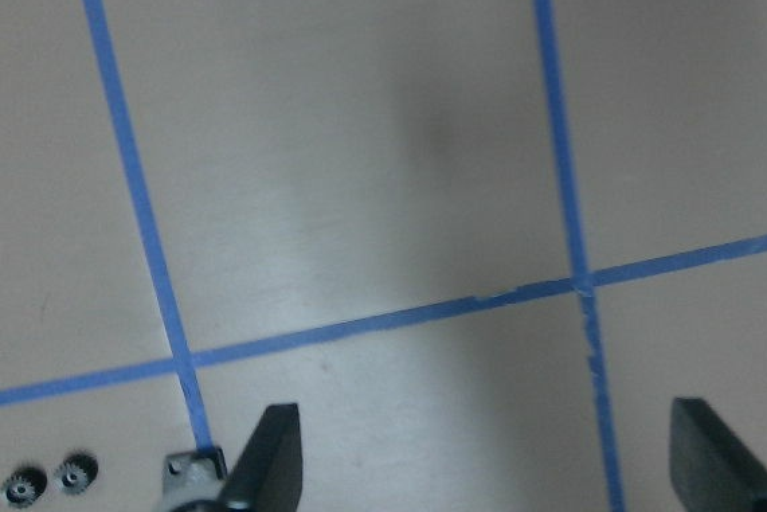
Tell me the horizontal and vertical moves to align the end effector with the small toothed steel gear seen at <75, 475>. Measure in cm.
Left 22.5 cm; down 13.2 cm.

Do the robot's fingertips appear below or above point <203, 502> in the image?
Above.

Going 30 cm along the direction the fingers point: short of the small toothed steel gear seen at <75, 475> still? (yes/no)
No.

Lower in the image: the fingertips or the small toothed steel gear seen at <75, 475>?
The small toothed steel gear seen at <75, 475>.

